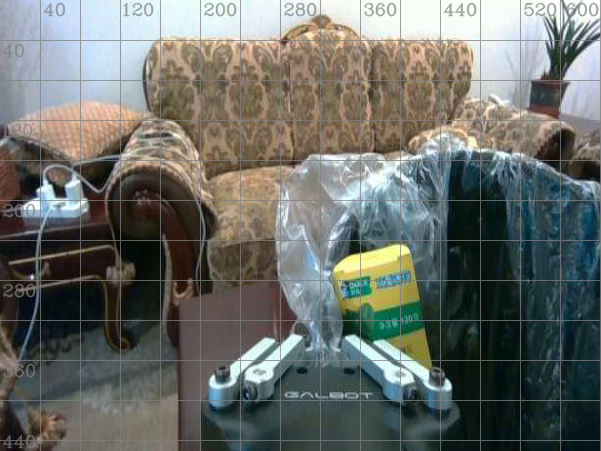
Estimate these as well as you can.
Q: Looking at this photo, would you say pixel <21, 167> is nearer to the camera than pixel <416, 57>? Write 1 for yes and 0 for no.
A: 1
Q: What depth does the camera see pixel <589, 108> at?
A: 2.90 meters
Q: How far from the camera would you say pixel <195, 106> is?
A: 1.64 meters
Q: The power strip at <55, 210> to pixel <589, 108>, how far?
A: 4.03 meters
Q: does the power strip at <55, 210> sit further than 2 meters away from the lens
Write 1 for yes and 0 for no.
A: 0
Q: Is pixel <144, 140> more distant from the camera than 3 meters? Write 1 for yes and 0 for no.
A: 0
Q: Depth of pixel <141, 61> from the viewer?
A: 1.77 meters
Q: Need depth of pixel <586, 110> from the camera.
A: 2.92 meters
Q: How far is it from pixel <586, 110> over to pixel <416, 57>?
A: 2.15 meters
